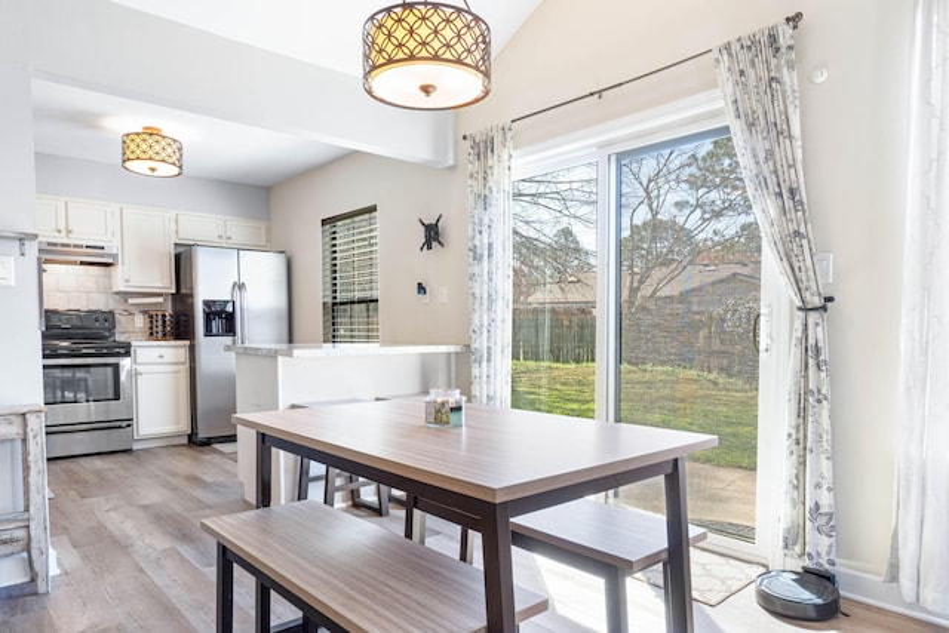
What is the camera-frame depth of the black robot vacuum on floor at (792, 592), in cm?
220.7
